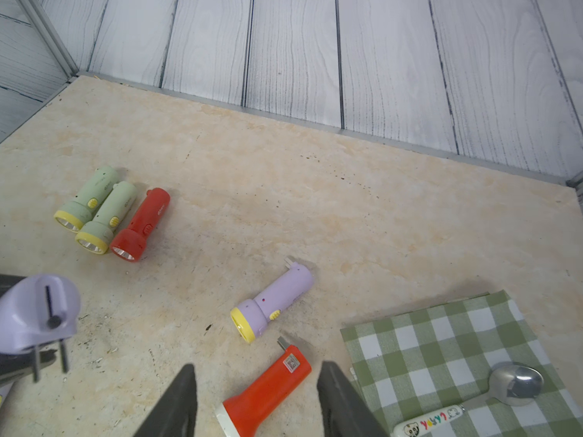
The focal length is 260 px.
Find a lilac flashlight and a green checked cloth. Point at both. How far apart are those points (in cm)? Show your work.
Lilac flashlight: at (256, 312), depth ≈ 32.5 cm
Green checked cloth: at (424, 355), depth ≈ 31.4 cm
Offset across the image ≈ 20.9 cm
Depth offset = 32.5 − 31.4 = 1.1 cm
Straight-line distance = √(offset across the image² + depth offset²) = √(20.9² + 1.1²) = 20.9 cm
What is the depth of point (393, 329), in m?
0.325
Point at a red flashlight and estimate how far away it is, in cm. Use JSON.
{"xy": [130, 242], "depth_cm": 38.4}
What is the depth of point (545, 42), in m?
0.354
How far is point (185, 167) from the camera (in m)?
0.501
